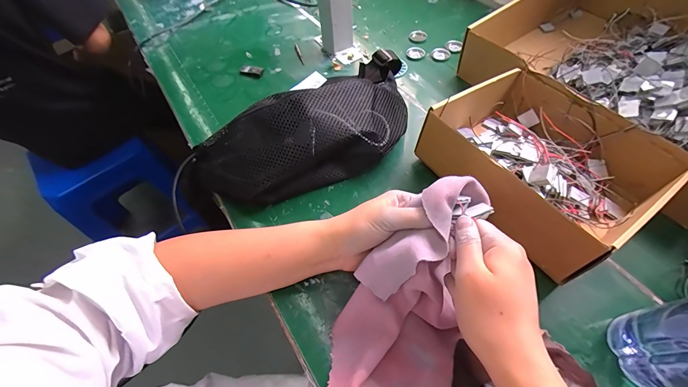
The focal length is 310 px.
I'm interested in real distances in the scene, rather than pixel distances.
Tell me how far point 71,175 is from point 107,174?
0.269 ft

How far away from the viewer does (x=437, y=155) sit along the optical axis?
35.6 cm

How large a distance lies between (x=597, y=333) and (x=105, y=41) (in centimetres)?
100.7

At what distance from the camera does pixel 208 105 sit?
0.480 metres

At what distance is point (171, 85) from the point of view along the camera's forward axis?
0.512 metres

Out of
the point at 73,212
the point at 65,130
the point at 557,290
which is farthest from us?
the point at 73,212

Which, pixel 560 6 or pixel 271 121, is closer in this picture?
pixel 271 121

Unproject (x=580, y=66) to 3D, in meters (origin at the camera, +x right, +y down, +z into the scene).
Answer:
(0.338, -0.182, 0.442)

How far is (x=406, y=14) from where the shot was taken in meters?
0.623

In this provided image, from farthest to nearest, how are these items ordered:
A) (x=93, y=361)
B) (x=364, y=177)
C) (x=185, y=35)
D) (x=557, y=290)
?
(x=185, y=35)
(x=364, y=177)
(x=557, y=290)
(x=93, y=361)

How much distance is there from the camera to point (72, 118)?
0.747 meters

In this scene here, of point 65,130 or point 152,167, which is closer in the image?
point 65,130

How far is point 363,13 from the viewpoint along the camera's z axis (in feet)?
2.089

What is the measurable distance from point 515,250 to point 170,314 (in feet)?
0.930

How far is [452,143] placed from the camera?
0.329m

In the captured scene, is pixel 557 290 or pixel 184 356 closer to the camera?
pixel 557 290

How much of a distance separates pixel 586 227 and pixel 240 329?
57.7 cm

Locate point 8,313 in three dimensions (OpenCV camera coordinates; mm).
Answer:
(-230, 82, 211)

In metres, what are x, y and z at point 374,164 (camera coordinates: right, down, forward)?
(0.039, -0.037, 0.392)

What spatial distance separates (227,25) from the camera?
2.052ft

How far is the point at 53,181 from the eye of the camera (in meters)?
0.810

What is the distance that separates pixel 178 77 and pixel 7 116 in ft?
1.562

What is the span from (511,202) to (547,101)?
0.572ft
